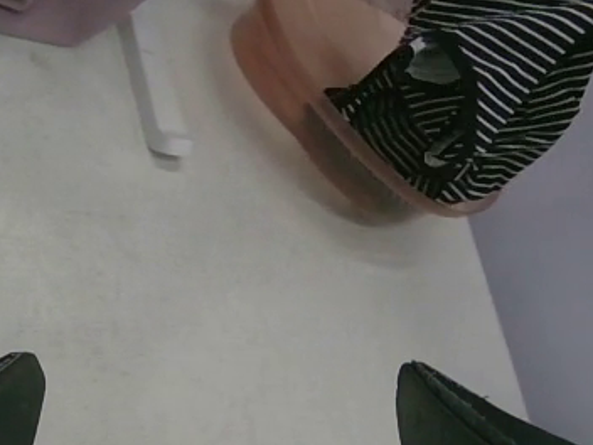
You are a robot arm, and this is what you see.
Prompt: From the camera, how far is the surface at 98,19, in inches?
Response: I'd say 19.8 in.

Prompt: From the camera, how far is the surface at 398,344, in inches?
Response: I'd say 27.4 in.

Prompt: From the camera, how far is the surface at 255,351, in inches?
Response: I'd say 21.4 in.

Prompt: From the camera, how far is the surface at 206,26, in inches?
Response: I'd say 26.5 in.

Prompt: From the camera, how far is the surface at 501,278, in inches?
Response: I'd say 37.6 in.

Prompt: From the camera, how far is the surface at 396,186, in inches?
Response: I'd say 23.9 in.

